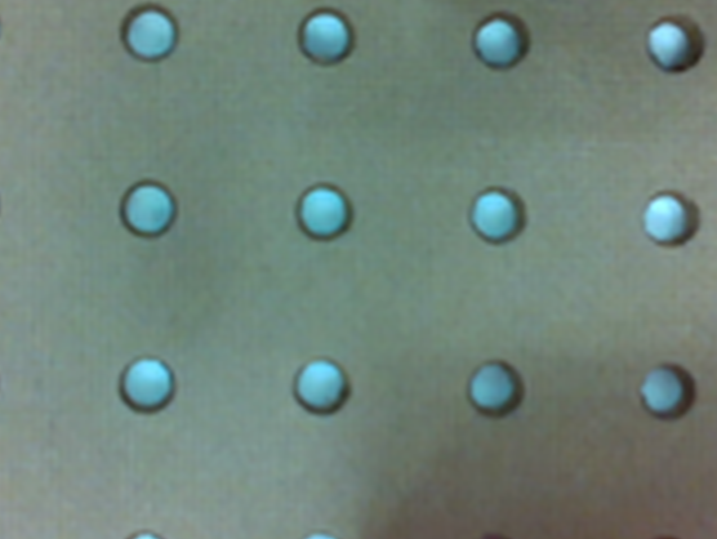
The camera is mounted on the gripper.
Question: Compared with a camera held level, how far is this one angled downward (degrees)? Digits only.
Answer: 86

